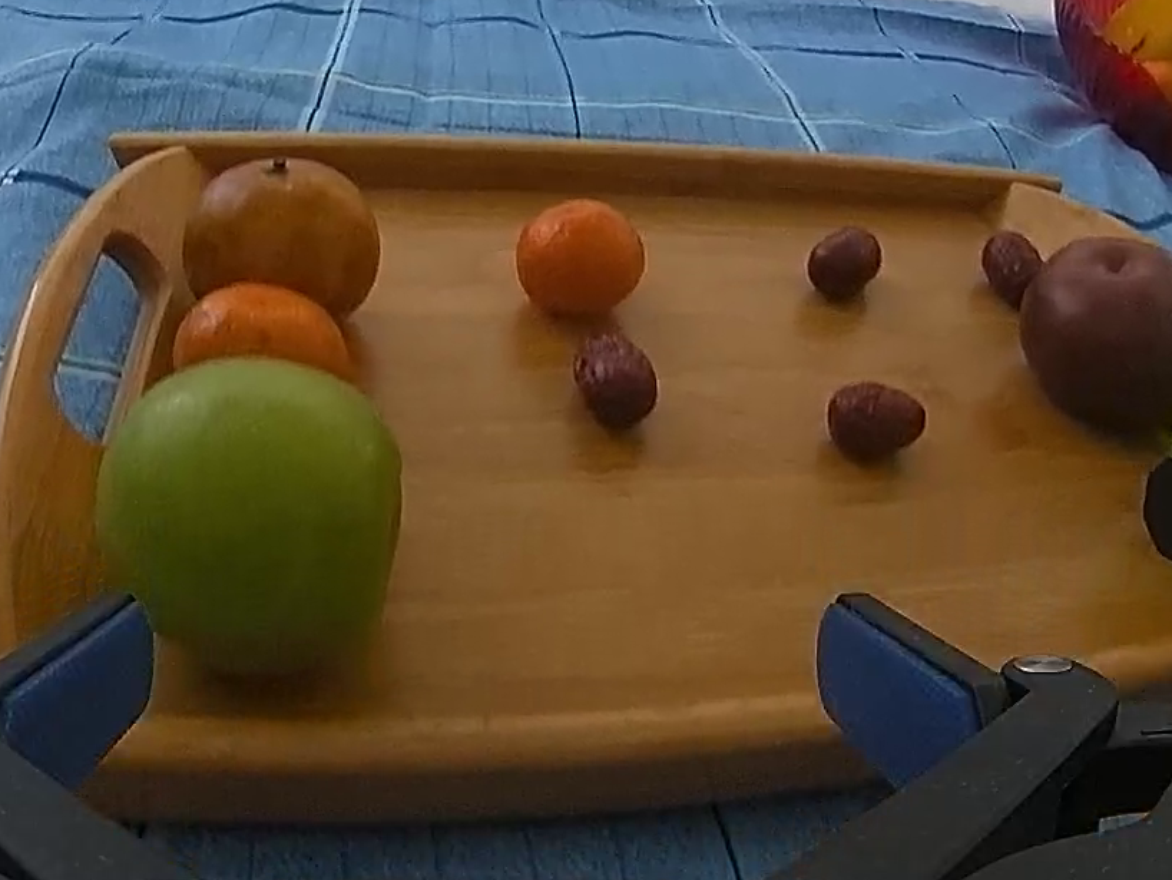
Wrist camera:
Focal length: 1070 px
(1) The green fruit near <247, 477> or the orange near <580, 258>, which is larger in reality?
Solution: The green fruit
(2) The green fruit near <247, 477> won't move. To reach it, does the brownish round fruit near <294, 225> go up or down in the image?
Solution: Down
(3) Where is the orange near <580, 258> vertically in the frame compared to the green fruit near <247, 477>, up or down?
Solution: Up
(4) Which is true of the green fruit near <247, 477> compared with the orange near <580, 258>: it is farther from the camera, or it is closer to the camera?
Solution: Closer
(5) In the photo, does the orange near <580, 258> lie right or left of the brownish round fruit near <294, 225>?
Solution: Right
